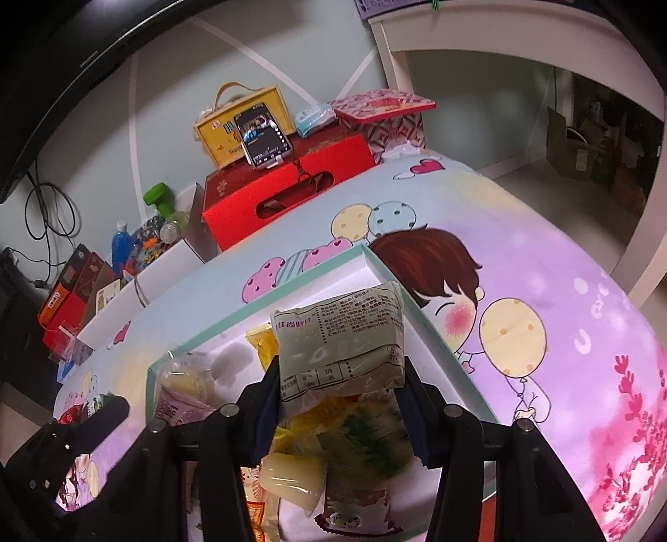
Tell me if the grey-green snack packet at (x=340, y=338) is wider than 3.1 cm.
1) Yes 2) No
1) Yes
Work out how far the white tray at (x=334, y=267) is from the camera's viewpoint.
1) 17 cm 2) 25 cm 3) 37 cm 4) 12 cm
2) 25 cm
How far is the white tray at (x=334, y=267) away from the grey-green snack packet at (x=340, y=338)?
1) 7 cm 2) 15 cm 3) 3 cm
2) 15 cm
